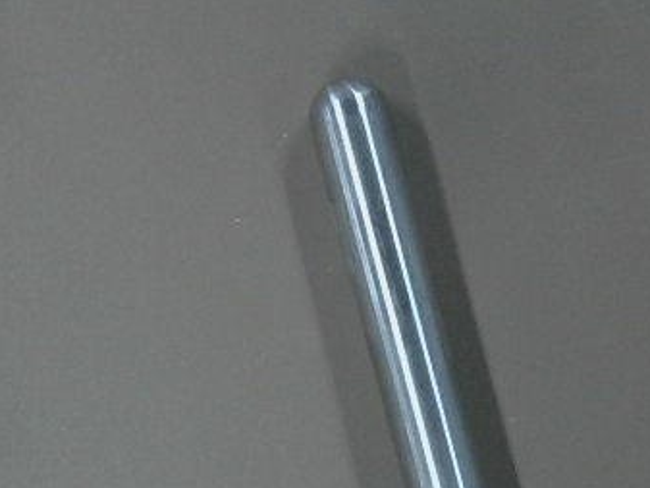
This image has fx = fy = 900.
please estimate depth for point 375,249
around 26.9 cm
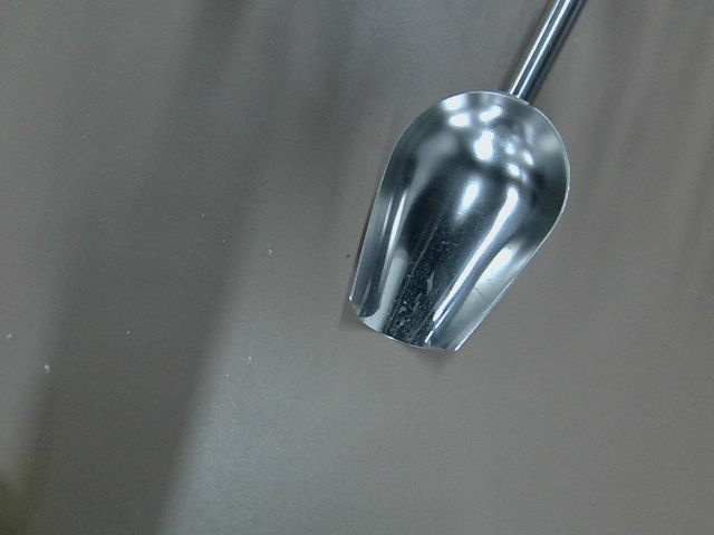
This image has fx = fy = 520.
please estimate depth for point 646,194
around 32.2 cm
